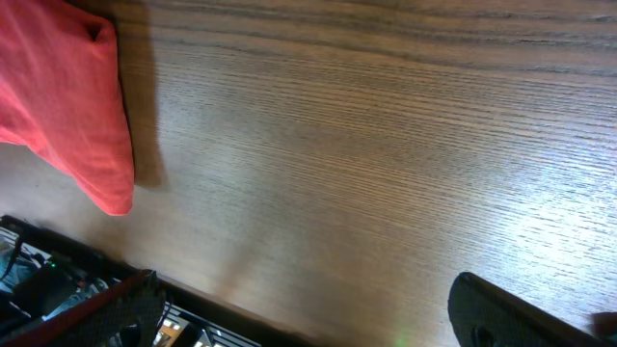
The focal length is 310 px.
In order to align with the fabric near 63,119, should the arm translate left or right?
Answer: left
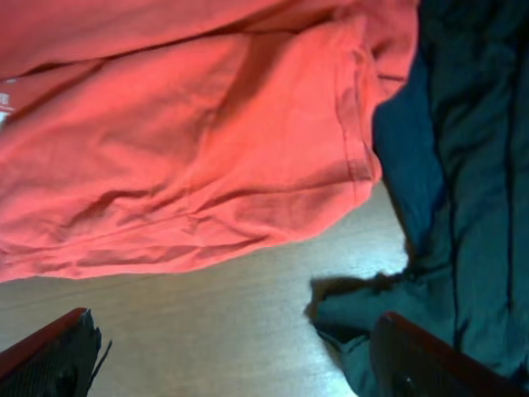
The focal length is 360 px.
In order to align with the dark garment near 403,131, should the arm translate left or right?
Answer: right
